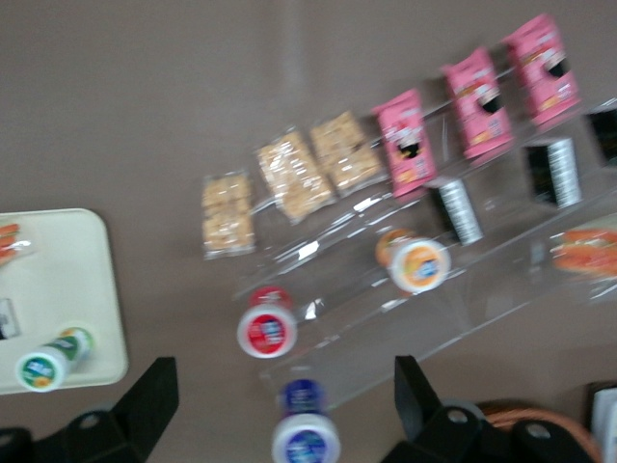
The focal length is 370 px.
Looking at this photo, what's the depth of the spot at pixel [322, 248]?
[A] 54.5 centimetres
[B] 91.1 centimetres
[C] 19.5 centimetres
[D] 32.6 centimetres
A
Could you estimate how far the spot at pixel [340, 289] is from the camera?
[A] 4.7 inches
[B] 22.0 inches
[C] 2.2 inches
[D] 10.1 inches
B
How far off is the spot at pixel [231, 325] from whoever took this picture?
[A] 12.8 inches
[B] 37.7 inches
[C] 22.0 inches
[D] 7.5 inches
C
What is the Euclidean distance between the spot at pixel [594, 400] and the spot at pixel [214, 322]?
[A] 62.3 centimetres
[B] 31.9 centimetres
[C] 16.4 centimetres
A
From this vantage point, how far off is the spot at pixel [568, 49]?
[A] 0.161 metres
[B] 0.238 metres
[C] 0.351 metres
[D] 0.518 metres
D
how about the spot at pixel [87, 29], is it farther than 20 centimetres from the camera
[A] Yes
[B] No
A
